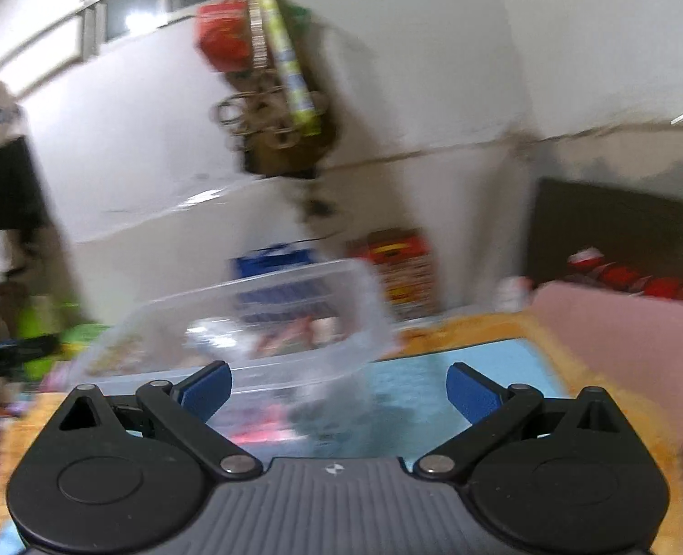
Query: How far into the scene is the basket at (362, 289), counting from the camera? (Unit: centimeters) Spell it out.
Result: twenty-seven centimetres
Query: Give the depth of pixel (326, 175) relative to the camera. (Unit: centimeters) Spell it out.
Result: one hundred five centimetres
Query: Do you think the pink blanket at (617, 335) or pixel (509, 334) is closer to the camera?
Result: the pink blanket at (617, 335)
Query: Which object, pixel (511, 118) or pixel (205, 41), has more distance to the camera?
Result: pixel (511, 118)
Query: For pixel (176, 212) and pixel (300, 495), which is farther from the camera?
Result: pixel (176, 212)
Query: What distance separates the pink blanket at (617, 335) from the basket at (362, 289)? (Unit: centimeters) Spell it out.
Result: sixty-three centimetres
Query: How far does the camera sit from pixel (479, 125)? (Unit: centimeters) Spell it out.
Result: one hundred five centimetres
